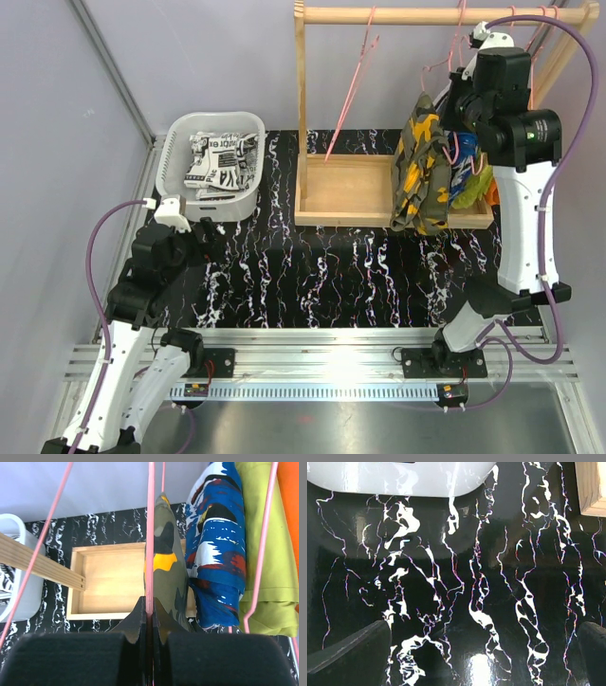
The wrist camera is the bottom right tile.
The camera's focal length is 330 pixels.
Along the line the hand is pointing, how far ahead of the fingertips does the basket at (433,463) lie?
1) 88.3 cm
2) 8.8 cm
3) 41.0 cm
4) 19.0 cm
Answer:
4
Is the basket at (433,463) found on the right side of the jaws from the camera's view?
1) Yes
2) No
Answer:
2
